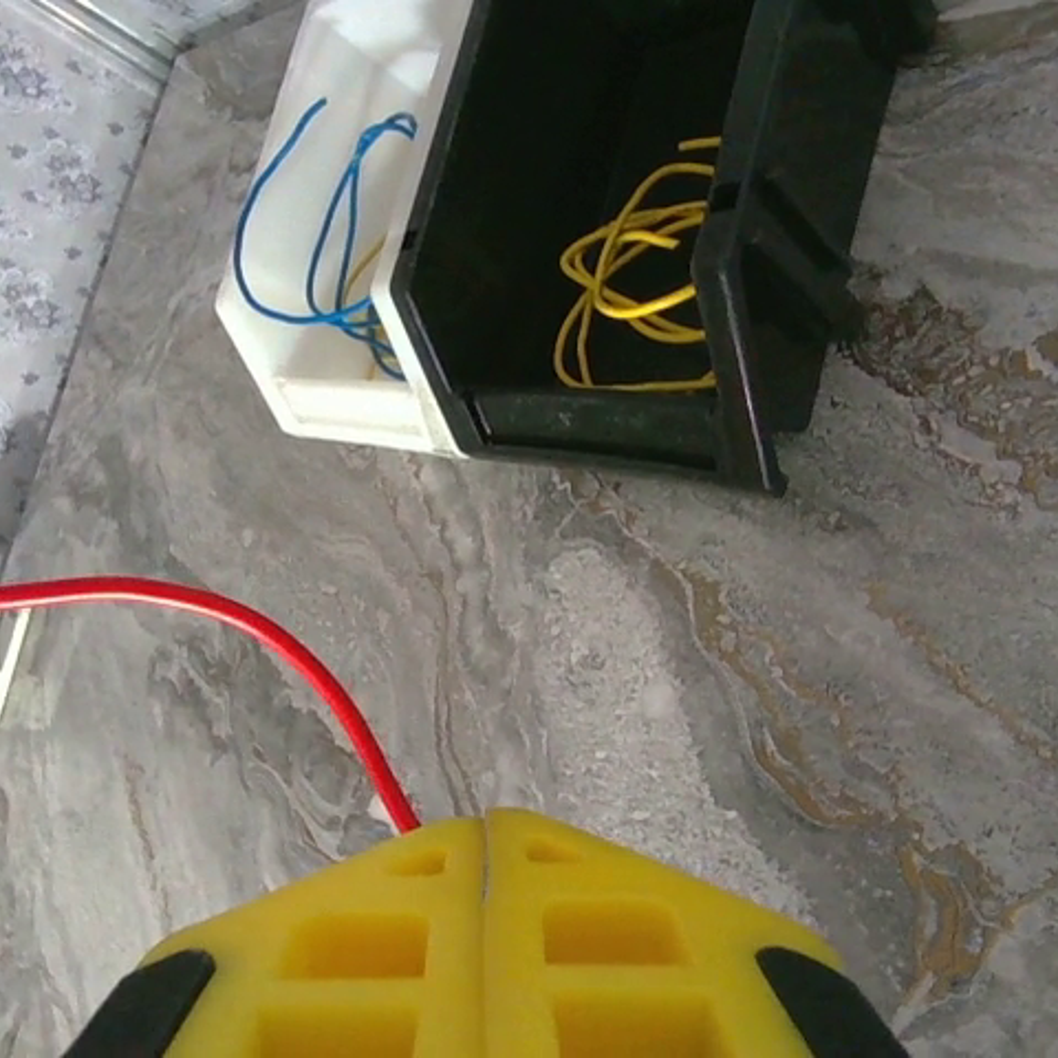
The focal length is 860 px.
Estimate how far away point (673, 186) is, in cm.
29.4
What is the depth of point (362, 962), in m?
0.072
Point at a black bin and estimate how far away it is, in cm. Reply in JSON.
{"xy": [576, 93], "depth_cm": 30.5}
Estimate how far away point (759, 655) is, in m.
0.245
